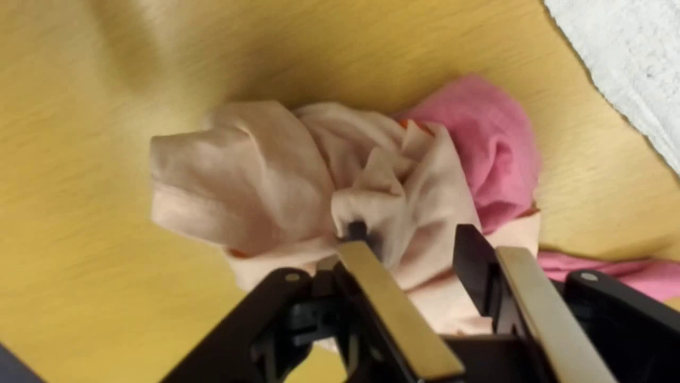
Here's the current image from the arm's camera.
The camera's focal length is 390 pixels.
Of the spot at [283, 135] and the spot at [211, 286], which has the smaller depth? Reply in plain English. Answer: Looking at the spot at [283, 135] and the spot at [211, 286], the camera sits closer to the spot at [283, 135].
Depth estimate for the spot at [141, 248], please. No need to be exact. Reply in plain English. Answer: The spot at [141, 248] has a depth from the camera of 0.34 m.
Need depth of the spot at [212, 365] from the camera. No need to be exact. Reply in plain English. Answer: The distance from the camera to the spot at [212, 365] is 0.08 m.
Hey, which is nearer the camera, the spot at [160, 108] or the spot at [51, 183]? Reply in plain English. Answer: Of the spot at [160, 108] and the spot at [51, 183], the camera is closer to the spot at [160, 108].
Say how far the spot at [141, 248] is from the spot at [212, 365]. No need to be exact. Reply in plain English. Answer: The distance from the spot at [141, 248] to the spot at [212, 365] is 0.30 m.
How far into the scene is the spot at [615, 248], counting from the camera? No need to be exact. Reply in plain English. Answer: The photo places the spot at [615, 248] at a depth of 0.28 m.
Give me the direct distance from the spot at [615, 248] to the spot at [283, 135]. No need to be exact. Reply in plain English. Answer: The real-world distance between the spot at [615, 248] and the spot at [283, 135] is approximately 0.25 m.
